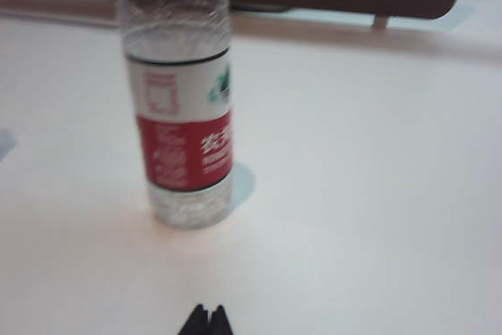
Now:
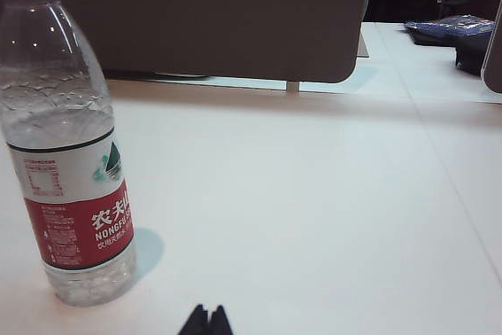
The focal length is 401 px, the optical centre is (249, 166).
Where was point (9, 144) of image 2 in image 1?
[128, 56]
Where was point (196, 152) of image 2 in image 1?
[281, 87]
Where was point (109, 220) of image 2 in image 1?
[216, 144]
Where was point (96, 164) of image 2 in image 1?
[211, 83]
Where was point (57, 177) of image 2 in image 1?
[174, 94]
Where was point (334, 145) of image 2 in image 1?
[431, 88]
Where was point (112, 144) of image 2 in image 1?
[227, 64]
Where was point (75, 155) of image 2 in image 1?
[194, 72]
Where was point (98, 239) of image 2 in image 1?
[205, 164]
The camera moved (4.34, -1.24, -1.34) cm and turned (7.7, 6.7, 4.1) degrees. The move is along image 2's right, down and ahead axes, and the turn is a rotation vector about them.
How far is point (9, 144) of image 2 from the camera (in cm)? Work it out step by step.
In image 1: (128, 56)
Lens distortion: small
With the camera's turn undone = (128, 56) rotated by (-7.7, -6.7, -4.1) degrees = (73, 119)
Parallax in x = 73 - 9 = 64 px
Pixels from centre = 73 - 249 = -176 px
Depth = (focal length × move right - pixels from centre × move ahead) / parallax = (401 × 4.34 - (-176) × (-1.34)) / 64 = (1740.34 - 235.84) / 64 = 1504.5 / 64 = 23.5 cm
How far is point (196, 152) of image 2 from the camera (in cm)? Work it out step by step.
In image 1: (281, 87)
Lens distortion: small
With the camera's turn undone = (281, 87) rotated by (-7.7, -6.7, -4.1) degrees = (230, 142)
Parallax in x = 230 - 196 = 34 px
Pixels from centre = 230 - 249 = -19 px
Depth = (focal length × move right - pixels from centre × move ahead) / parallax = (401 × 4.34 - (-19) × (-1.34)) / 34 = (1740.34 - 25.46) / 34 = 1714.88 / 34 = 50.4 cm
